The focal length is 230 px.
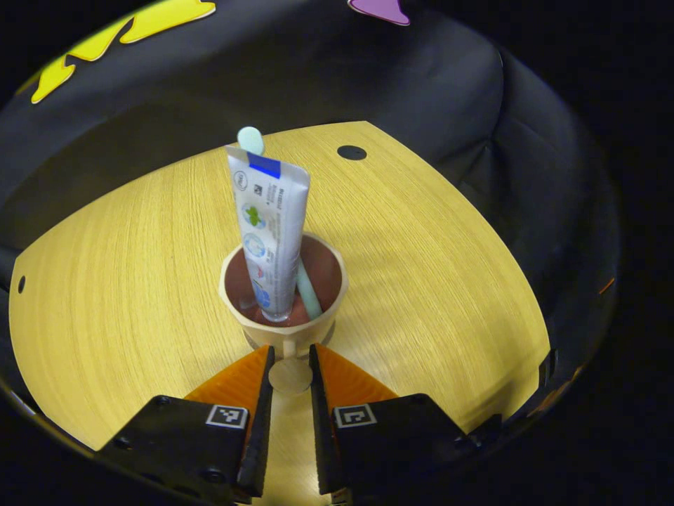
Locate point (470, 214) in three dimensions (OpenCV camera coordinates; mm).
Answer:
(223, -71, 318)

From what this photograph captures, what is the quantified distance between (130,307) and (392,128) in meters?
0.617

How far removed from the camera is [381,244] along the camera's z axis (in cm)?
25.3

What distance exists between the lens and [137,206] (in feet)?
0.770

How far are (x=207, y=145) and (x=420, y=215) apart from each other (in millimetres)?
365

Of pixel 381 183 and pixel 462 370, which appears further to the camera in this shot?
pixel 381 183

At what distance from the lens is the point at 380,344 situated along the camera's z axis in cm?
19.2

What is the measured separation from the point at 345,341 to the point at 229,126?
395 millimetres

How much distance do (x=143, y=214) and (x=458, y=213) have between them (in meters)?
0.472

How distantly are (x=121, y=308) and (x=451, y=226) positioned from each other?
0.446m

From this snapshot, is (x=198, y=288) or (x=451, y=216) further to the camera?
(x=451, y=216)

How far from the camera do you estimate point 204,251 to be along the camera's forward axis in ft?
0.724

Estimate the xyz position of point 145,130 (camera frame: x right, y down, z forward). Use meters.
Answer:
(-0.272, -0.221, 0.195)

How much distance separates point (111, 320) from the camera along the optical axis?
147mm

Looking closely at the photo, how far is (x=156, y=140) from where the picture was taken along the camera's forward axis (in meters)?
0.224

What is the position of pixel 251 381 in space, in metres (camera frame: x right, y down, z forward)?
(-0.036, 0.068, 0.083)

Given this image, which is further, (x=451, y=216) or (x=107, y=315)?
(x=451, y=216)

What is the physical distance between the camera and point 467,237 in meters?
0.286

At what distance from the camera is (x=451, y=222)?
0.297 meters

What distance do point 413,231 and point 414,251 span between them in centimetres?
3.2

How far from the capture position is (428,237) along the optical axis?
271 mm
